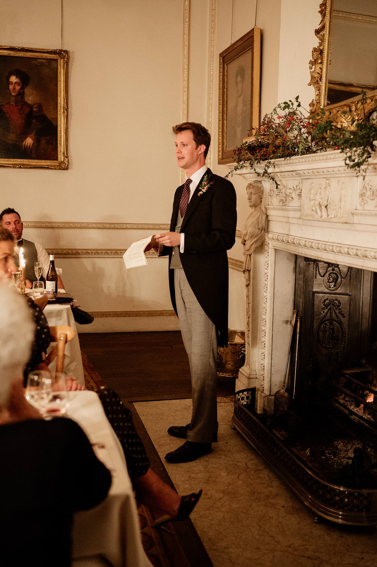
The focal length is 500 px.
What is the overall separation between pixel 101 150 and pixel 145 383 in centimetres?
286

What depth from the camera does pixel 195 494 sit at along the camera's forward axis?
6.39 feet

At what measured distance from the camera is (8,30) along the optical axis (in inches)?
209

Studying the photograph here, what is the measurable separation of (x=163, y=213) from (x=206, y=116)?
1.24 metres

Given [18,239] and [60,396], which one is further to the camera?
[18,239]

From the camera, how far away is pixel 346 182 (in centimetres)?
243

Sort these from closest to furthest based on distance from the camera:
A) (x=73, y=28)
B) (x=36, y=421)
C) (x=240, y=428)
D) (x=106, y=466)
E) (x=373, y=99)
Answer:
(x=36, y=421) → (x=106, y=466) → (x=373, y=99) → (x=240, y=428) → (x=73, y=28)

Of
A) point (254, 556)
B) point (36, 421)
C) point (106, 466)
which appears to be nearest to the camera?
point (36, 421)

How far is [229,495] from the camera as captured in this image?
102 inches

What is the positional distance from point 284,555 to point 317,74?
264 cm

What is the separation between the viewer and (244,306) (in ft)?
15.8

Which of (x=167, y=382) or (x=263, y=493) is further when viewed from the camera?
(x=167, y=382)

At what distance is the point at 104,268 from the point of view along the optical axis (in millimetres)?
5898

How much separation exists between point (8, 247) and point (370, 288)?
2.22m

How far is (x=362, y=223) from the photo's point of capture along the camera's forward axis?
7.67ft

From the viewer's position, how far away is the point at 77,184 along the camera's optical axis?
5.69 m

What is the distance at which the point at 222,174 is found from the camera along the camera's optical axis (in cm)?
533

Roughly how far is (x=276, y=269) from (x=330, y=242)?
750 millimetres

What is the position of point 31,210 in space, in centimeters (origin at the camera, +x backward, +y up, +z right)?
(-560, 82, -176)

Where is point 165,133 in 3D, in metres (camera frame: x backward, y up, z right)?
(-5.85, 1.76, -0.27)

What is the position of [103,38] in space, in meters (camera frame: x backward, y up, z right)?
(-5.55, 2.72, -0.94)

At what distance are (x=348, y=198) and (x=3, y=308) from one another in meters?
1.78

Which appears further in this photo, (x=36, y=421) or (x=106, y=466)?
(x=106, y=466)
